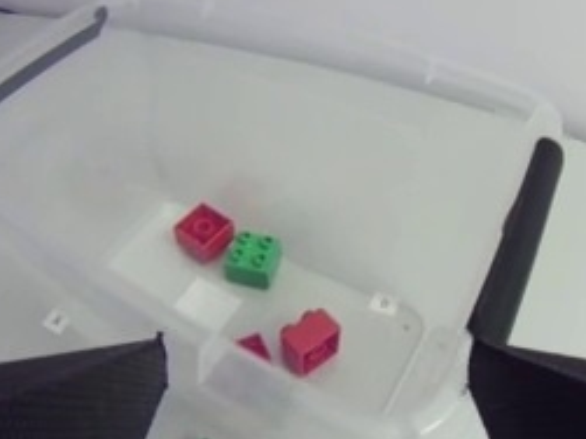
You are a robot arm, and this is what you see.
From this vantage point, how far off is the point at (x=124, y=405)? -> 3.3 inches
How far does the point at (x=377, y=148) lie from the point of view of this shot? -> 11.5 inches
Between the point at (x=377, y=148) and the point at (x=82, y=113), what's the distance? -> 7.5 inches
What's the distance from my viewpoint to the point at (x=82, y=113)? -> 12.8 inches
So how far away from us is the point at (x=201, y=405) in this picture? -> 12.2 inches
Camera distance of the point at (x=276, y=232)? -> 14.9 inches
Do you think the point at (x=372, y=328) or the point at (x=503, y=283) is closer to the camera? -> the point at (x=503, y=283)
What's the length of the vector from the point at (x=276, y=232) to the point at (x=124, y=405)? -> 11.6 inches
